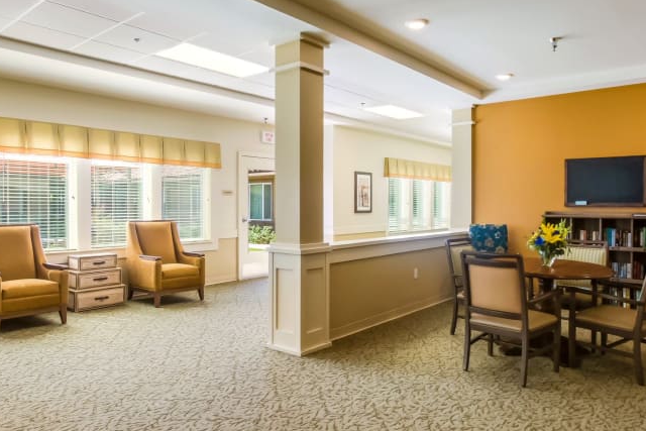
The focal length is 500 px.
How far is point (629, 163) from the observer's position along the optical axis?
5.61m

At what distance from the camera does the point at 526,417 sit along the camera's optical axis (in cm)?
297

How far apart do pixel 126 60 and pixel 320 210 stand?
9.11 feet

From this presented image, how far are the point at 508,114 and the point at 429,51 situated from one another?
204 centimetres

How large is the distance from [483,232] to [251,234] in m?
5.92

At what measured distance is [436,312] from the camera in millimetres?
5713

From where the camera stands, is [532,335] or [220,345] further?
[220,345]

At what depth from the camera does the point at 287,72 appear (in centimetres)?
428

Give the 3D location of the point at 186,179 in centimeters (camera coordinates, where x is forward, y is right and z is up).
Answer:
(773, -209, 56)

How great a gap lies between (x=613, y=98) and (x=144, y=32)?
5213mm

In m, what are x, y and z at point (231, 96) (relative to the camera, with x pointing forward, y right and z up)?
(6.60, -1.20, 1.58)

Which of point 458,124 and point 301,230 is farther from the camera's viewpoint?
point 458,124

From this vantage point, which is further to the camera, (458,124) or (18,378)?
(458,124)

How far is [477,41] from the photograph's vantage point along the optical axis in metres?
4.69

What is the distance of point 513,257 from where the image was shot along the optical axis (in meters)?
3.38

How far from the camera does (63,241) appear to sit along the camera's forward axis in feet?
21.5

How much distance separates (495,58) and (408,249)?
7.49 feet

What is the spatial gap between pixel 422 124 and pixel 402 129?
71 cm

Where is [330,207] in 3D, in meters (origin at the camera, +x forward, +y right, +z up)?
(9.24, 0.16, 0.15)

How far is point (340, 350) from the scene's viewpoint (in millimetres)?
4352

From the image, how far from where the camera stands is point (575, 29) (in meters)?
4.29

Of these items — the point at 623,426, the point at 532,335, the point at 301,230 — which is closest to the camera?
the point at 623,426

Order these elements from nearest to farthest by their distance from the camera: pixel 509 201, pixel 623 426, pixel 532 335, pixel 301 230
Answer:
1. pixel 623 426
2. pixel 532 335
3. pixel 301 230
4. pixel 509 201
